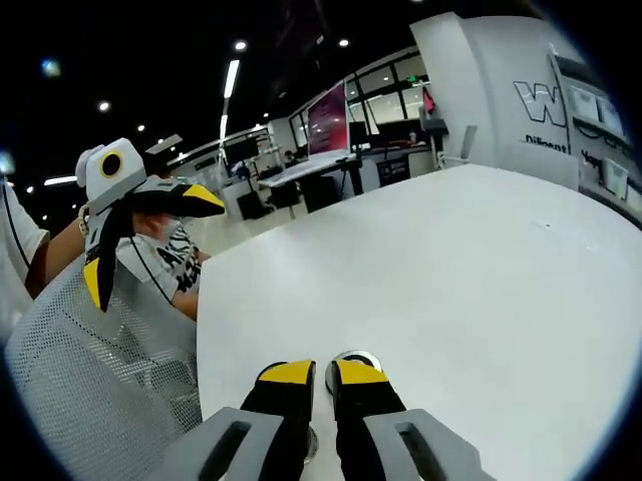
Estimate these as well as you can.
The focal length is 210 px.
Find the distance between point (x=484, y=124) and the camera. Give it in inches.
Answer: Around 48.0 in
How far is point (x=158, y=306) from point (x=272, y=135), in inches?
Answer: Around 186.2 in
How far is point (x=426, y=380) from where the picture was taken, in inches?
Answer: Around 5.1 in
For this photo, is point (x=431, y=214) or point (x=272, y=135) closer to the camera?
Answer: Point (x=431, y=214)
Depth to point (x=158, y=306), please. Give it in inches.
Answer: Around 8.6 in
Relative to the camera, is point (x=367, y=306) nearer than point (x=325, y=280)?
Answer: Yes
